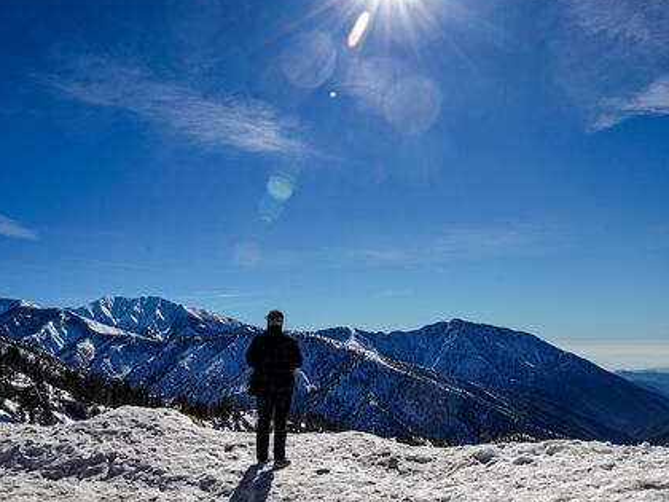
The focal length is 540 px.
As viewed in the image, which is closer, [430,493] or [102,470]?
[430,493]

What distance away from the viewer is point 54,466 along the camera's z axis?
425 inches

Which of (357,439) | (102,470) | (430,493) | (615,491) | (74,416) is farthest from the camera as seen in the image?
(74,416)

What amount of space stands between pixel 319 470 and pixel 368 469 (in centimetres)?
99

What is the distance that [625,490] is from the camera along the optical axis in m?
7.21

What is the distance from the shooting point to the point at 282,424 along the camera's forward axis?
36.3 feet

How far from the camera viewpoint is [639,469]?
8.31 metres

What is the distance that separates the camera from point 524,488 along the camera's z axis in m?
8.33

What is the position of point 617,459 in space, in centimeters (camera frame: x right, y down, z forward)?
(429, 334, 924)

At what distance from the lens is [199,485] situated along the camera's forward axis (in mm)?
9832

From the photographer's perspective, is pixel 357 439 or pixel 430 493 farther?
pixel 357 439

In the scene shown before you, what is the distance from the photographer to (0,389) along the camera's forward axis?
105 feet

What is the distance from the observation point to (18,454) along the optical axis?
11361mm

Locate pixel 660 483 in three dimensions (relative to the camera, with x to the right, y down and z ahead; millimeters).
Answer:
(3822, 2870, 7217)

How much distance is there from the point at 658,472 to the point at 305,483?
522cm

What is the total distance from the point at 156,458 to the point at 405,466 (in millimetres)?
5255

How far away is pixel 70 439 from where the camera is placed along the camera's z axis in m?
12.1

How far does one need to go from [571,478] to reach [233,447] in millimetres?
7134

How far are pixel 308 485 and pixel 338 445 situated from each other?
3.19m

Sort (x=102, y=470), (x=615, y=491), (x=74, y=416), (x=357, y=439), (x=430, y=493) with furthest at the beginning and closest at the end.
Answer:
(x=74, y=416)
(x=357, y=439)
(x=102, y=470)
(x=430, y=493)
(x=615, y=491)

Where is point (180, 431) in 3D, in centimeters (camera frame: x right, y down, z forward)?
(-397, 462, 1294)

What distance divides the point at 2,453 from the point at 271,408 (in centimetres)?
674

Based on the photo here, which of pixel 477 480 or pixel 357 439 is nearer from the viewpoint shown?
pixel 477 480
